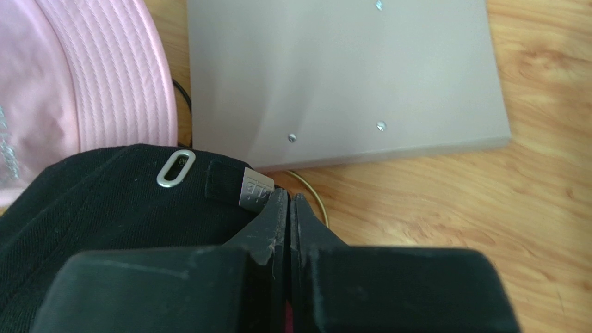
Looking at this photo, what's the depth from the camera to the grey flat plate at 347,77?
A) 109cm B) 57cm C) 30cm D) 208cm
C) 30cm
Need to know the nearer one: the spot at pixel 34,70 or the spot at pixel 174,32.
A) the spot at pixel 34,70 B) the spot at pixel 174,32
A) the spot at pixel 34,70
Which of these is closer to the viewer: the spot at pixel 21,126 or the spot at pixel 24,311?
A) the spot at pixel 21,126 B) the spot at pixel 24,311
B) the spot at pixel 24,311
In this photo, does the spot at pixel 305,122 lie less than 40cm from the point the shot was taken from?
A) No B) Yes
B) Yes
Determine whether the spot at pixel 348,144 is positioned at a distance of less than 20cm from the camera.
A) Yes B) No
B) No
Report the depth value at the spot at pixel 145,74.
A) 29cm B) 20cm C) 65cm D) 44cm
B) 20cm
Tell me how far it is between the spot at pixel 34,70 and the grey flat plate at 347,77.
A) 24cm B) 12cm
A) 24cm
